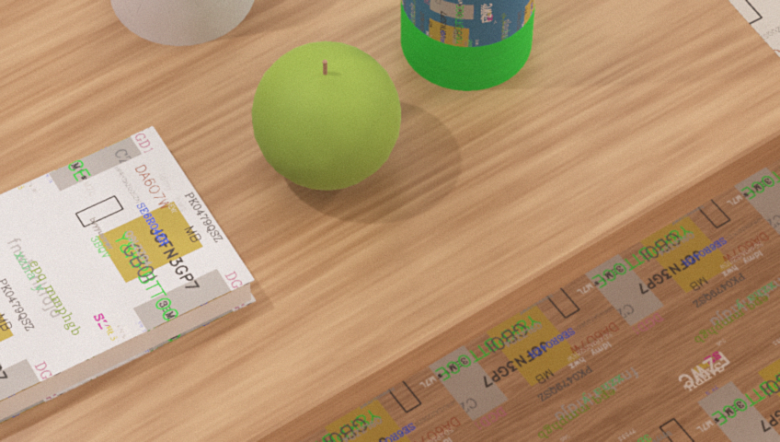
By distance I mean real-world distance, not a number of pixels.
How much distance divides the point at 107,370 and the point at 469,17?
27.5cm

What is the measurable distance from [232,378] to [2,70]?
0.247 meters

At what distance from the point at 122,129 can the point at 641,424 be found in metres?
0.739

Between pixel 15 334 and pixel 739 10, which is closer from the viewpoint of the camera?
pixel 15 334

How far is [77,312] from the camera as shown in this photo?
1.349 metres

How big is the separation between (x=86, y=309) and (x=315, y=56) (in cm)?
18.2

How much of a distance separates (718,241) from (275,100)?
85.9cm

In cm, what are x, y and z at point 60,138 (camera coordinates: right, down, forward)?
(-18.5, -4.6, 144.0)

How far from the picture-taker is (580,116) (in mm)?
1450

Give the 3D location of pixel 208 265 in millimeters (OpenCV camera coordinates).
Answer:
(-96, 24, 1366)

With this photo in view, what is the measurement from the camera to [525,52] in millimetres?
1463

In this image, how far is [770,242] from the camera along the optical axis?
2159 millimetres

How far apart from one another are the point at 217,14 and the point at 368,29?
0.088 meters

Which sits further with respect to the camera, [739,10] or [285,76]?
[739,10]

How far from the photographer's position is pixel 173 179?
139.8 centimetres

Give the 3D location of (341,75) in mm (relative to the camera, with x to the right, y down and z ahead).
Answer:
(-26, -78, 1372)

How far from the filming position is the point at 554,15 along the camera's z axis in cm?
149.2

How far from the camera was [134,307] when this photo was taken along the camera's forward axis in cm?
135.1

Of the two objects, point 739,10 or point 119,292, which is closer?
point 119,292

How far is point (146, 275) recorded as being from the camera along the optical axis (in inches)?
53.63

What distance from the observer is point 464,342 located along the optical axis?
1.394 meters
